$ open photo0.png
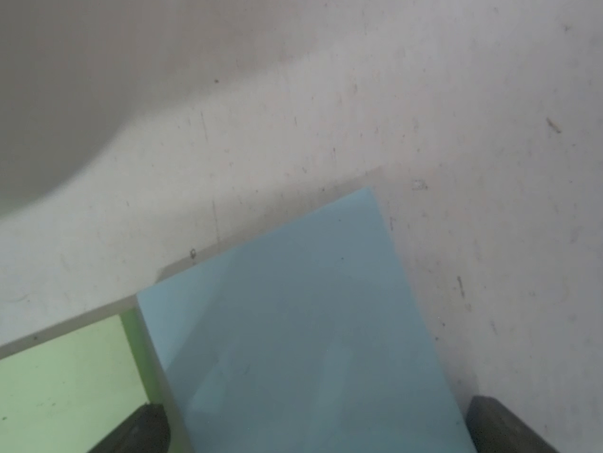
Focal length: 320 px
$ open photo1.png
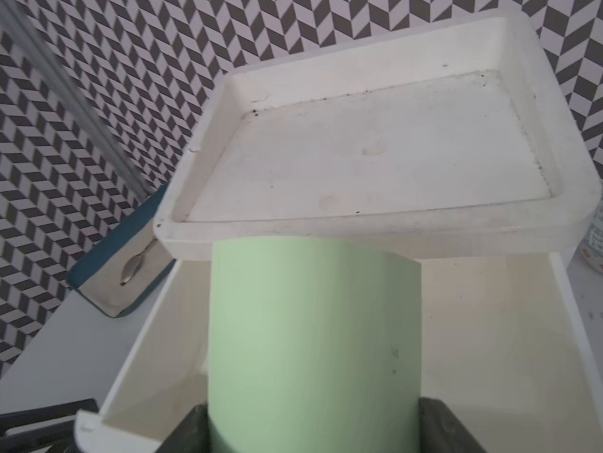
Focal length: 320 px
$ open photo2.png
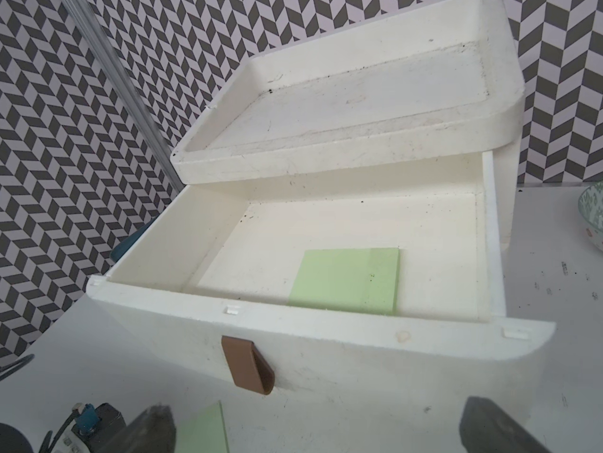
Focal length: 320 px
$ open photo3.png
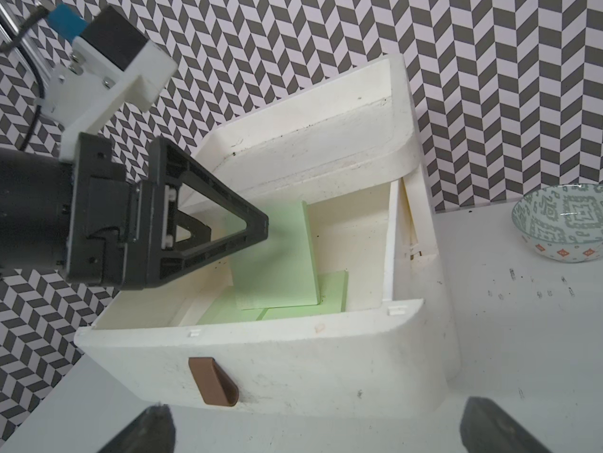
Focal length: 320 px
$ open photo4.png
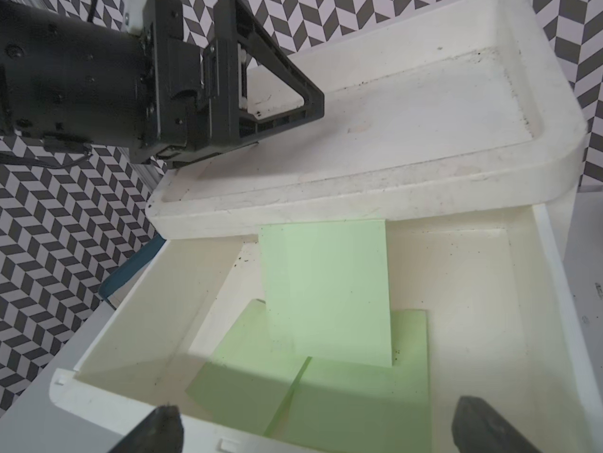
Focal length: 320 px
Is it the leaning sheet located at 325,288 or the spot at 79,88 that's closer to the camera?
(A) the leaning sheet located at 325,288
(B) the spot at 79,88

B

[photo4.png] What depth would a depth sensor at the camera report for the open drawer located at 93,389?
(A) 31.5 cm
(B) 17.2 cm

B

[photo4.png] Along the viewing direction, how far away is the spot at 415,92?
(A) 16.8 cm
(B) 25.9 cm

B

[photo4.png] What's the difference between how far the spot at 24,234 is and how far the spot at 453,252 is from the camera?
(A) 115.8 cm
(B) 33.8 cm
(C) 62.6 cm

B

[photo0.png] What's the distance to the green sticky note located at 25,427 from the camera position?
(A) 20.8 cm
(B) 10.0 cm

B

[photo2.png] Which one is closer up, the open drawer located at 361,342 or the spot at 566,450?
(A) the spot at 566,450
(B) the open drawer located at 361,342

B

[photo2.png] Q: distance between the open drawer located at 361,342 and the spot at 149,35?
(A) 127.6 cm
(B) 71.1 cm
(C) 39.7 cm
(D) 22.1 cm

B

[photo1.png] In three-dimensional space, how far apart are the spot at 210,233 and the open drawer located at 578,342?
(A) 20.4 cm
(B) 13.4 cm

A

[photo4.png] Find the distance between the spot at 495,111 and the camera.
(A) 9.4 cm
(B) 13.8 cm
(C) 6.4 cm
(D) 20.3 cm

D

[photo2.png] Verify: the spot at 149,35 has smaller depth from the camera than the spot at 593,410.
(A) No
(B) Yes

A

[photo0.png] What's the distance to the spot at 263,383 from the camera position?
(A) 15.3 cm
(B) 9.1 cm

B

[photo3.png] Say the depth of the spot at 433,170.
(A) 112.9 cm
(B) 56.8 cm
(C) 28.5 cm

B

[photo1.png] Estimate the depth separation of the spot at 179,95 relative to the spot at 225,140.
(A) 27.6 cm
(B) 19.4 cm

A

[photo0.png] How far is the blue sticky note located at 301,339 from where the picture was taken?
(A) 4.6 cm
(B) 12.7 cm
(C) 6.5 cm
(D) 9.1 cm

D

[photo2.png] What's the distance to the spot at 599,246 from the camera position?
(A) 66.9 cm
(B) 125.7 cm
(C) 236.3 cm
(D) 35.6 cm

D

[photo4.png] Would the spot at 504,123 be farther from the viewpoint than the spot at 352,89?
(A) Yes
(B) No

B

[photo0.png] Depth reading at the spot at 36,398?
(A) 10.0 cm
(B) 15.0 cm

A

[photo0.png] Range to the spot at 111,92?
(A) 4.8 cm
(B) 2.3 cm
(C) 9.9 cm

C

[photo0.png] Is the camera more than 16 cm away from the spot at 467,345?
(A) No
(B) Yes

A

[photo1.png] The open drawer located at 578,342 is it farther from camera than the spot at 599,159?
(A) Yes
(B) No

B

